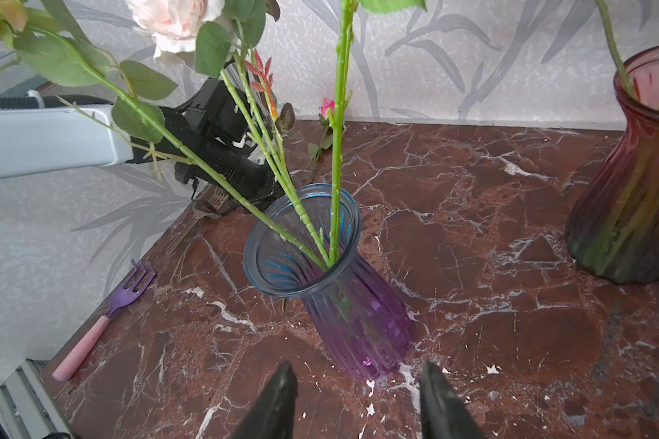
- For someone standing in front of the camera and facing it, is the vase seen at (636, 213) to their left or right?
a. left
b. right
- a
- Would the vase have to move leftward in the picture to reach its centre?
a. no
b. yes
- b
